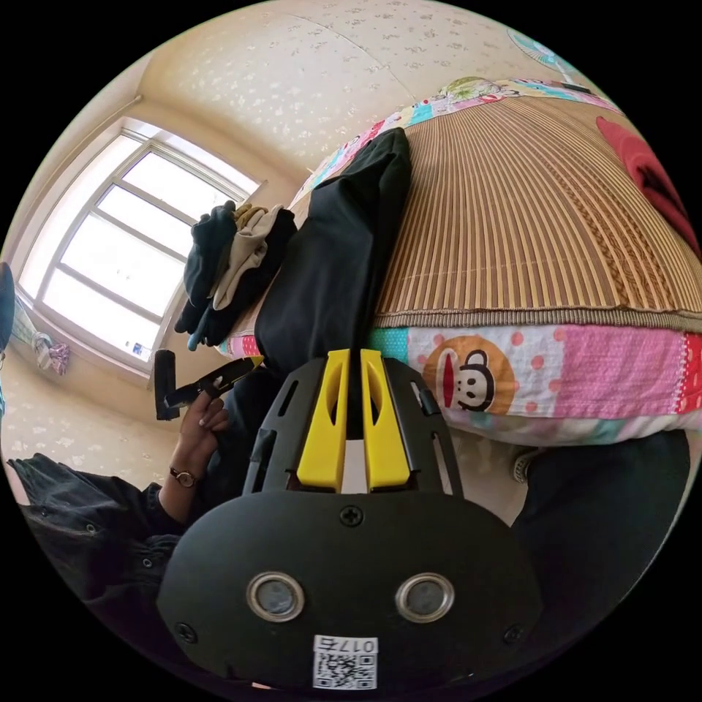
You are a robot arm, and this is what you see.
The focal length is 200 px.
Out of pixel (x=175, y=272) and pixel (x=507, y=475), the one further from the camera is pixel (x=175, y=272).
The camera is separated from pixel (x=431, y=297) by 16.5 cm.
The depth of pixel (x=244, y=331) minus the depth of pixel (x=371, y=345) comes out to 30.7 cm.
The camera depth at pixel (x=476, y=336) is 13.5 cm.
